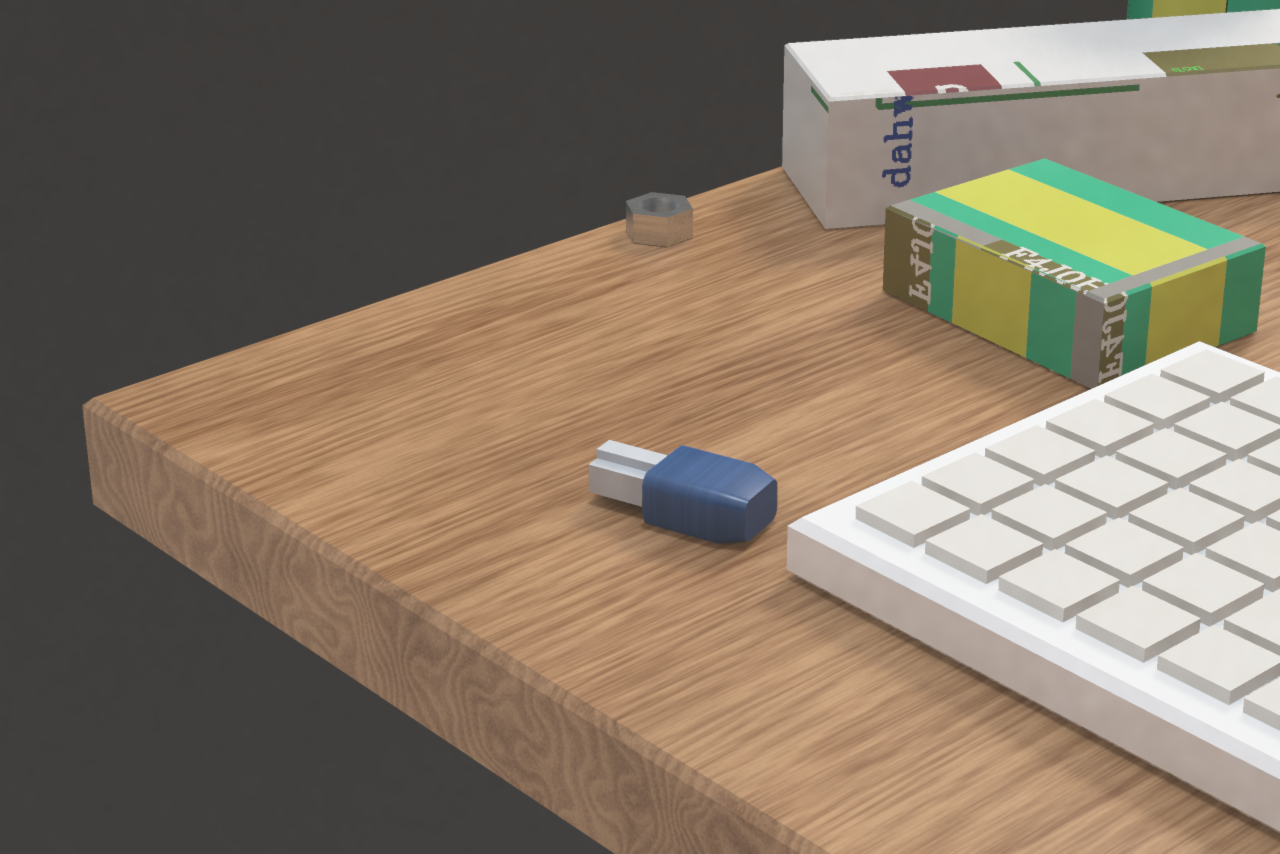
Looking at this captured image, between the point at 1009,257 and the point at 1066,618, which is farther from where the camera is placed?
the point at 1009,257

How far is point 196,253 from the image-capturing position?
40.55 inches

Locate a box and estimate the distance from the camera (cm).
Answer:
(1071, 270), 61.1 cm

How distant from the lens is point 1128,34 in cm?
72.4

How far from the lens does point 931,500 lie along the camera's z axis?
0.52 metres

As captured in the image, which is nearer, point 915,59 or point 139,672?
point 915,59

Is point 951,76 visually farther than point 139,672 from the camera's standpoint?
No

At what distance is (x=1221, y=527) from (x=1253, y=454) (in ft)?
0.11

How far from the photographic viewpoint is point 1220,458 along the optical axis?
54.0cm

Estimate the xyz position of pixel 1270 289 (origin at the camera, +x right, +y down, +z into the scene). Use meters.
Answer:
(0.158, -0.034, 0.659)

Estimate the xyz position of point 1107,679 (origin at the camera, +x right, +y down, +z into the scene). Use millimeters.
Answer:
(84, 45, 470)

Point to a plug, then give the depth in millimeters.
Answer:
[688, 490], 540 millimeters

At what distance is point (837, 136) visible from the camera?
2.243 feet

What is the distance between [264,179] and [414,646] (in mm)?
542

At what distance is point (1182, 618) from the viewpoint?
1.582ft

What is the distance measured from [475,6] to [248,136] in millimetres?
118

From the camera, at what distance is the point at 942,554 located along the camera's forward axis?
50.7cm

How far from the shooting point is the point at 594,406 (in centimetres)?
60.2

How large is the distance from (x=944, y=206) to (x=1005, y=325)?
1.55 inches
